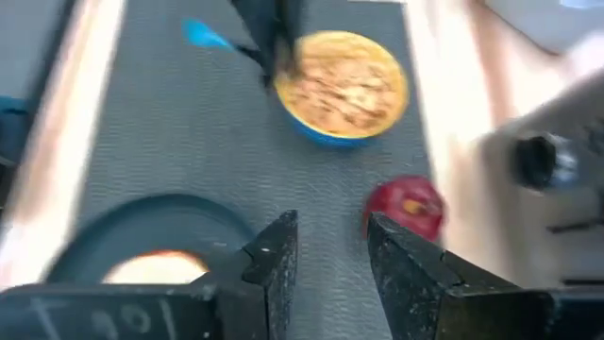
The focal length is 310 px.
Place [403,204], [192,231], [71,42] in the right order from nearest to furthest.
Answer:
[403,204] < [192,231] < [71,42]

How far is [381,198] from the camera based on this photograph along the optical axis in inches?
9.65

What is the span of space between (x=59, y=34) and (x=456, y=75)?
0.476 meters

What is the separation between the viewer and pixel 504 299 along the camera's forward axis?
0.143 ft

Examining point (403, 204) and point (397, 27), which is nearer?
point (403, 204)

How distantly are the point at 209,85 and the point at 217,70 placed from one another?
0.072 ft

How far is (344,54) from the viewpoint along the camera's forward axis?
32.4 centimetres

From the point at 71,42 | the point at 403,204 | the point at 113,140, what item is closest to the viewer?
the point at 403,204

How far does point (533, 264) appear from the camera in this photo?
0.282 m

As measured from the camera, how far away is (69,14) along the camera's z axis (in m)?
0.367

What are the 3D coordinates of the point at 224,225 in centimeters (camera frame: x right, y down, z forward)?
(-7.7, 4.9, 28.4)

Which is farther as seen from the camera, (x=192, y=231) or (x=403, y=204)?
(x=192, y=231)

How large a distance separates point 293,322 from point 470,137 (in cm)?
27.2

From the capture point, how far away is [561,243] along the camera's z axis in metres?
0.254

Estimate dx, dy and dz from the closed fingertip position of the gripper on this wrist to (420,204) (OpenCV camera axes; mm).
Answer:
(76, 6, 124)

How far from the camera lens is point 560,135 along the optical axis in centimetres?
24.6

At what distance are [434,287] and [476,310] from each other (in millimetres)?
12

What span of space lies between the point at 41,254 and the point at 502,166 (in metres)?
0.446

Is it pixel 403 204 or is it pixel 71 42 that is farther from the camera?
pixel 71 42

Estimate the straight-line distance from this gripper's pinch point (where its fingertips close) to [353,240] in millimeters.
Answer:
195

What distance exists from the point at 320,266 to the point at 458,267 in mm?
229

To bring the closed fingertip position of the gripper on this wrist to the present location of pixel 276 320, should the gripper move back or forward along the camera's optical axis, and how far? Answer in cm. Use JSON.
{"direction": "back", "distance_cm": 4.0}

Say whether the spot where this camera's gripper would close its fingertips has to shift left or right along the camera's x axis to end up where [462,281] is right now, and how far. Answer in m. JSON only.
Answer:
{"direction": "right", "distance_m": 0.020}

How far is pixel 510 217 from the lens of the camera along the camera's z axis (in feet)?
1.005

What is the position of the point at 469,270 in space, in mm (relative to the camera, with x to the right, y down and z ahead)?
(35, 21, 65)

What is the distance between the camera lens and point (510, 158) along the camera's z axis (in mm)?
275

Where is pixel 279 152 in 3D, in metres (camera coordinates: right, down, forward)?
(-0.028, -0.021, 0.321)
